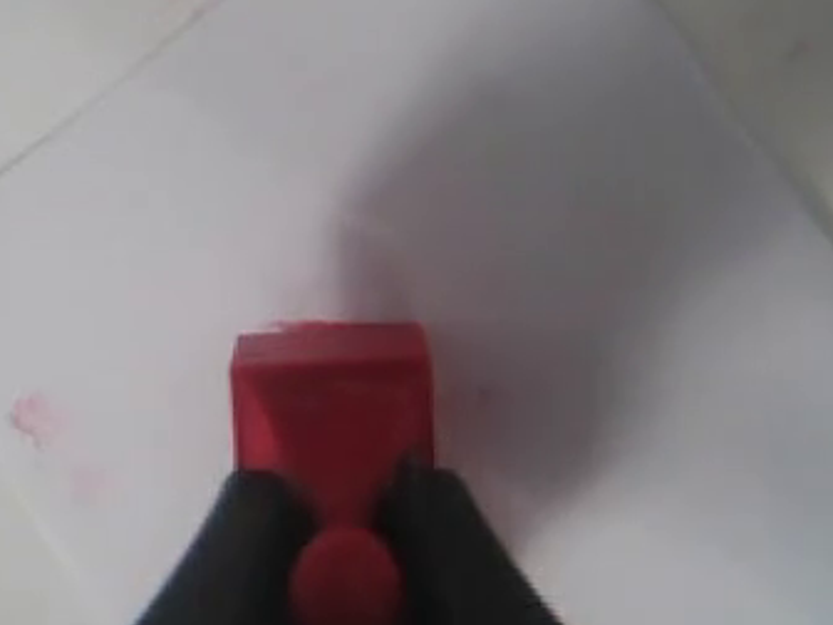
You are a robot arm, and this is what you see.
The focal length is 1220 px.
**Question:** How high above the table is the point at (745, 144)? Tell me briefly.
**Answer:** Measured up from the table, the point at (745, 144) is at 0.0 centimeters.

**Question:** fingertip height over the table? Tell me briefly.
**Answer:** The fingertips are 3.0 centimeters off the table.

